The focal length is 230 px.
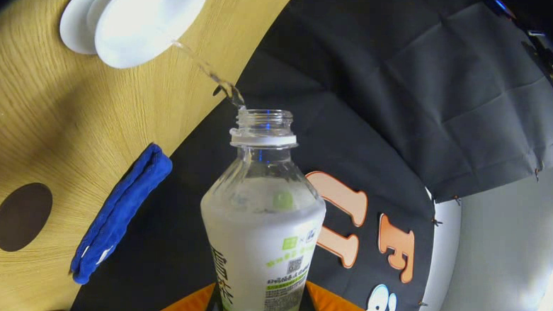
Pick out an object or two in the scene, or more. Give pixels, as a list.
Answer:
- coaster [23,217]
- clear water bottle [262,234]
- teacup [150,15]

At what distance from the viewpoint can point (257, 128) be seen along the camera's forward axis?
9.4cm

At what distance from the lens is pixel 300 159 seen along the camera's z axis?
2.429 ft

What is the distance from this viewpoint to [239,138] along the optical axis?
94mm

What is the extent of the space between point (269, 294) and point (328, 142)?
756 millimetres

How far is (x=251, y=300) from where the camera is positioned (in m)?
0.088

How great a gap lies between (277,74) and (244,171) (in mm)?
823

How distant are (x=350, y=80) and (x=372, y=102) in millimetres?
149

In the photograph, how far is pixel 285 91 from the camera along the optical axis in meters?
0.817

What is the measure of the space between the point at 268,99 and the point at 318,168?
1.041 ft

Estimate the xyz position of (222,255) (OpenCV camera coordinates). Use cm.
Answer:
(-2.3, 4.9, 8.8)

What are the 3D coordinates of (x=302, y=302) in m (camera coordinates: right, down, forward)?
(0.018, 0.098, 0.109)

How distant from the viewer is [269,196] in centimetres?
8.7

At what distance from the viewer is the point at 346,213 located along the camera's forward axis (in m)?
0.717

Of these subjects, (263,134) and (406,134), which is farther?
(406,134)

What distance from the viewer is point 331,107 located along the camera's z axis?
34.08 inches

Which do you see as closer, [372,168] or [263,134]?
[263,134]
